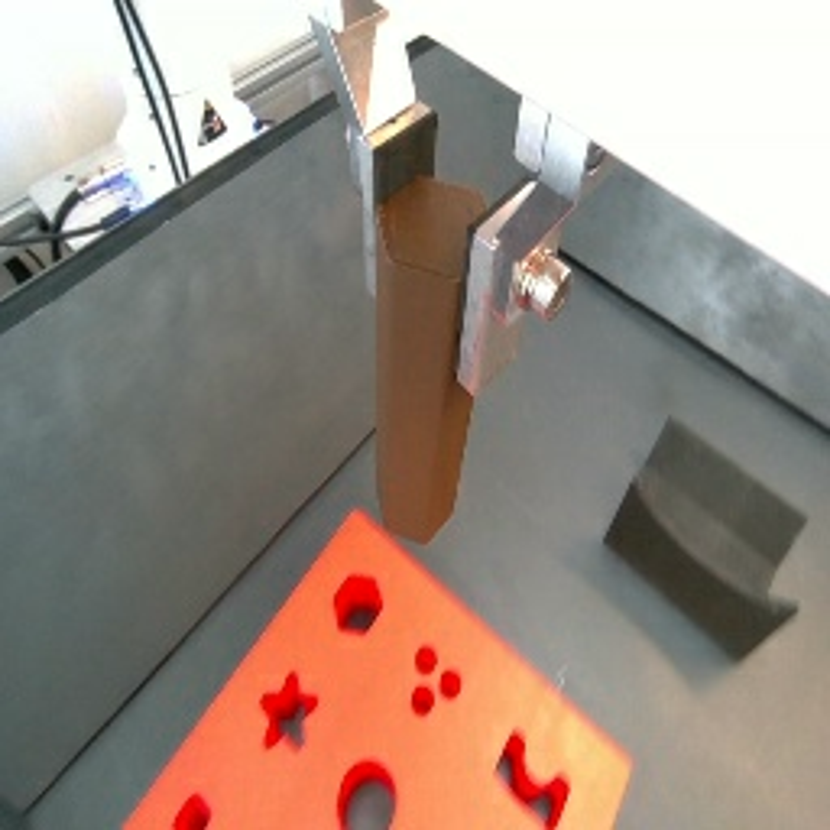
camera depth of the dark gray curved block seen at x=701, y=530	43.8 cm
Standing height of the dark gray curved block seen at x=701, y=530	6.6 cm
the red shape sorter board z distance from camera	34.3 cm
